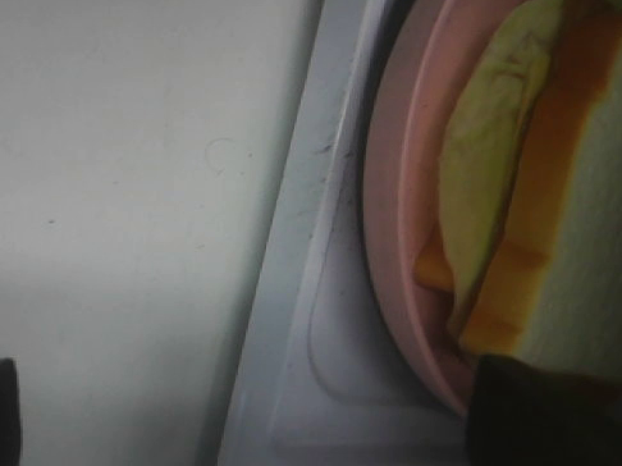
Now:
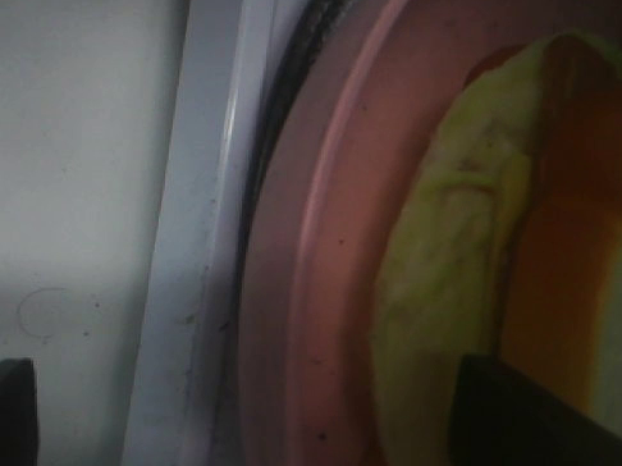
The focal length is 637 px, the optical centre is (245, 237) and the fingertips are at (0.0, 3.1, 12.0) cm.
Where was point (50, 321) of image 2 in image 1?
[223, 160]
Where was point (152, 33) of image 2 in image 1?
out of view
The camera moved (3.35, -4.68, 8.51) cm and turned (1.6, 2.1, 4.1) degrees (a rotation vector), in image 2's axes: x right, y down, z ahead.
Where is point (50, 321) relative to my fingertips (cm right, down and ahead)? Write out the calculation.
Match in image 1: (223, 160)
Lens distortion: small
With the camera's turn undone = (223, 160) rotated by (-1.6, -2.1, -4.1) degrees = (195, 180)
Parallax in x = 195 - 50 = 145 px
Pixels from centre = 195 - 245 = -50 px
Depth = (focal length * move right - pixels from centre * move ahead) / parallax = (637 * 3.35 - (-50) * 8.51) / 145 = (2133.95 - (-425.5)) / 145 = 2559.45 / 145 = 17.7 cm
Right of the camera = (x - centre x) * depth / focal length = (50 - 245) * 17.7 / 637 = -5.4 cm
Down from the camera = (y - centre y) * depth / focal length = (321 - 237) * 17.7 / 637 = 2.3 cm
Offset = (right, down, depth) - fingertips = (-5.4, 2.3, 17.7) - (0.0, 3.1, 12.0) = (-5.4, -0.8, 5.7) cm
Is that point where the fingertips would close? no
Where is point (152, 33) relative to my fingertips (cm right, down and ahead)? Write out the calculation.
Match in image 1: out of view, so can't triangulate
Estimated depth ≈ 18.8 cm
Right of the camera = (x - centre x) * depth / focal length = (152 - 245) * 18.8 / 637 = -2.7 cm
Down from the camera = (y - centre y) * depth / focal length = (33 - 237) * 18.8 / 637 = -6.0 cm
Offset = (right, down, depth) - fingertips = (-2.7, -6.0, 18.8) - (0.0, 3.1, 12.0) = (-2.7, -9.1, 6.8) cm
Is that point where the fingertips would close? no
